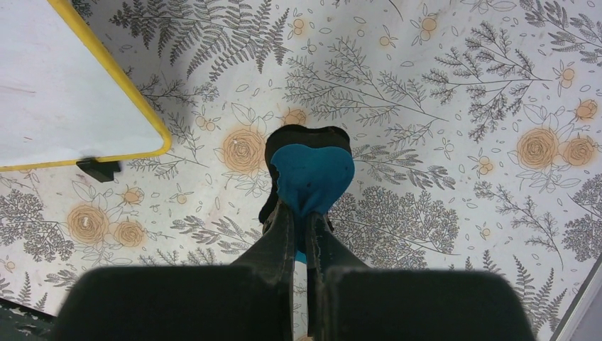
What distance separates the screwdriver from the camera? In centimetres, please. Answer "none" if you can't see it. none
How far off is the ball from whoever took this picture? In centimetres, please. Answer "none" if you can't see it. none
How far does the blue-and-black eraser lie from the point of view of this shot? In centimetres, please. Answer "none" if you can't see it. 12.1 cm.
